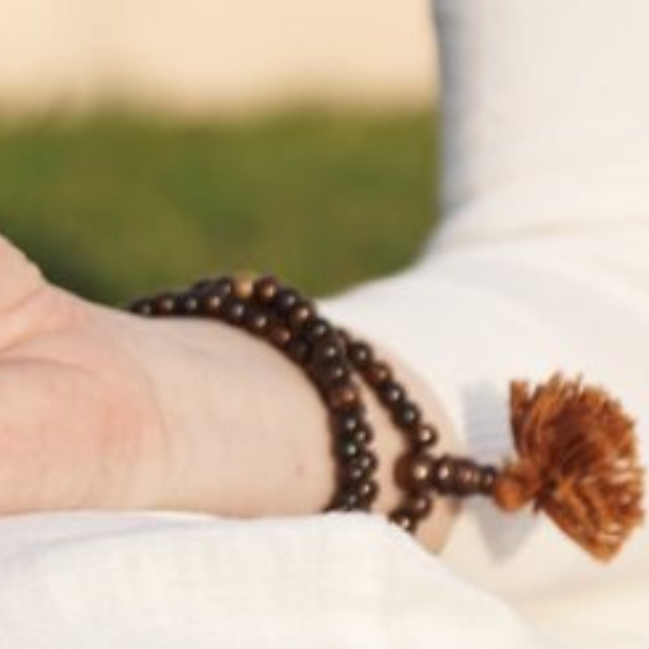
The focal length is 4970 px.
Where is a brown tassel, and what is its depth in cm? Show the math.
Location: (573, 464)
Edge pixels: (539, 388), (615, 552)
Span in pixels = sqrt((615 - 539)**2 + (552 - 388)**2) = 181 px
Real span ~ 3.4 cm
Depth = focal length * real span / span in pixels = 4970 * 3.4 / 181 = 93.4 cm
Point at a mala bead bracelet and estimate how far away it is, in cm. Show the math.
Location: (544, 425)
Edge pixels: (147, 298), (639, 515)
Span in pixels = sqrt((639 - 147)**2 + (515 - 298)**2) = 538 px
Real span ~ 10.2 cm
Depth = focal length * real span / span in pixels = 4970 * 10.2 / 538 = 94.2 cm
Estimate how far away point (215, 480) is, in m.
0.925
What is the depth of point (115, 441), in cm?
90.0
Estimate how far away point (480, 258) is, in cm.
103.3
